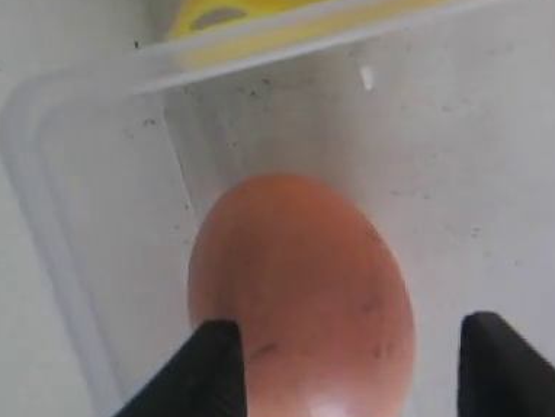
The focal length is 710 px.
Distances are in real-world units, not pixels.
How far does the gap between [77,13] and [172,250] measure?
56mm

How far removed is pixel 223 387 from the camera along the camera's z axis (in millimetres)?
104

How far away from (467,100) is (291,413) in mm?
75

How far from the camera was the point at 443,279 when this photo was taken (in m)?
0.17

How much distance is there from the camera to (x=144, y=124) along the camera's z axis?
0.528 ft

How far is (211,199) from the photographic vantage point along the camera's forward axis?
164 millimetres

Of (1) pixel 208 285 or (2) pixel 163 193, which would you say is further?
(2) pixel 163 193

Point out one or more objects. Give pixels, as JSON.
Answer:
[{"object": "clear box", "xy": [67, 127]}]

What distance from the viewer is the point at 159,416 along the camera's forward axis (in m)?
0.09

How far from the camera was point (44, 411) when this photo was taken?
0.19 metres

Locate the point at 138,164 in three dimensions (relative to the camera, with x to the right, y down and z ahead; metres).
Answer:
(-0.031, -0.010, 0.164)

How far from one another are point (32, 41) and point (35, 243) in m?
0.05

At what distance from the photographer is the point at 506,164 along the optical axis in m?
0.16

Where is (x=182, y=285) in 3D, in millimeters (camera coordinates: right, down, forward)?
(-22, 18, 171)

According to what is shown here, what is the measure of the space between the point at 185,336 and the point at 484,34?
98 millimetres

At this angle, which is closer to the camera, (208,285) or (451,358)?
(208,285)

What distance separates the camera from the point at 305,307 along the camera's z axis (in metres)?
0.12
